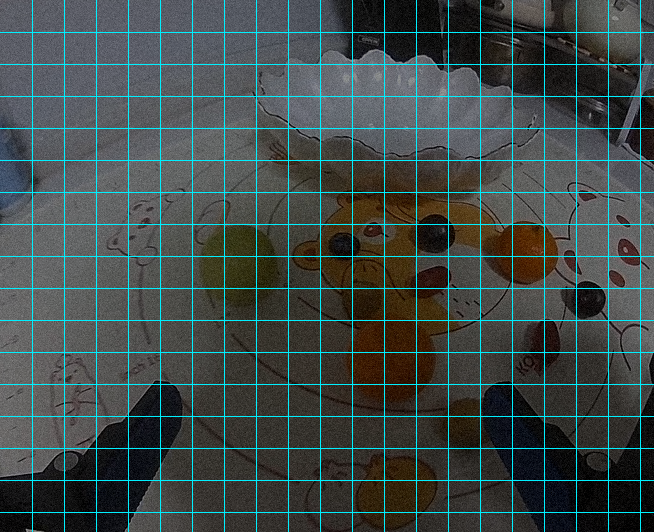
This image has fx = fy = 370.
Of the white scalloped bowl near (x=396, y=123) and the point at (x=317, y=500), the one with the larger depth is the white scalloped bowl near (x=396, y=123).
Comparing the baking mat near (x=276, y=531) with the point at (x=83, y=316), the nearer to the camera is the baking mat near (x=276, y=531).
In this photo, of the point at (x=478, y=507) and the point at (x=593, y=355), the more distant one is the point at (x=593, y=355).
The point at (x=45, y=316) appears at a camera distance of 22.1 cm.
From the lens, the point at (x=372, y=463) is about 16.6 cm away.
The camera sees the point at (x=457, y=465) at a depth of 16.2 cm.
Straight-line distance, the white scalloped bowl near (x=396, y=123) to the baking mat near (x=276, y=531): 40.8 cm.
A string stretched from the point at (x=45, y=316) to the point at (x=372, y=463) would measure 25.2 cm.
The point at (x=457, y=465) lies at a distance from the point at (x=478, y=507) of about 2.6 cm.
